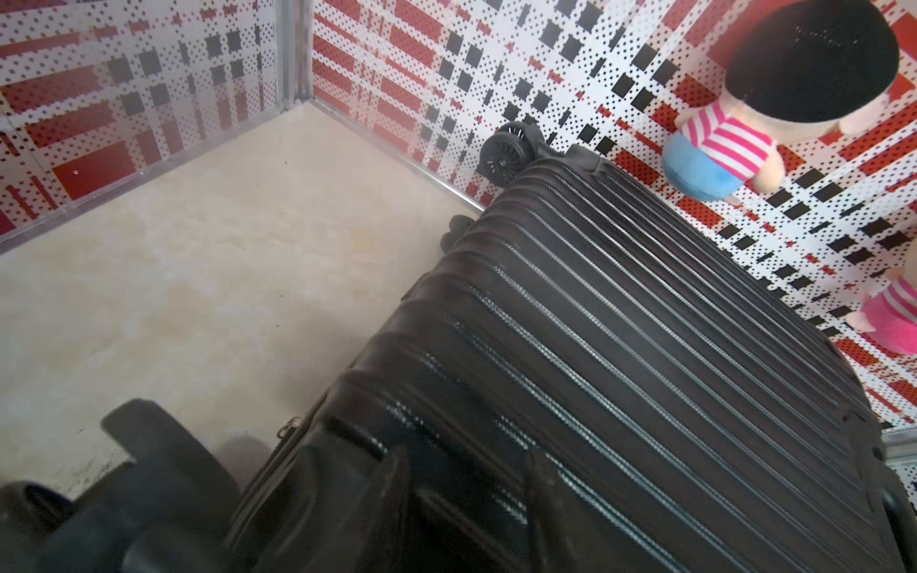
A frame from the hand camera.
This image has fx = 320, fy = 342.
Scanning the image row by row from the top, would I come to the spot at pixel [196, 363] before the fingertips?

yes

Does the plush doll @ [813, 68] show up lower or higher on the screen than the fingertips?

higher

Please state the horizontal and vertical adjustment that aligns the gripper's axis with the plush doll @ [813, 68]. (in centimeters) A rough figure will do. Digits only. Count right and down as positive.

29, -12

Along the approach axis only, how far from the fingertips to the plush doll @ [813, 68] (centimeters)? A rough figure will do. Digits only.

25

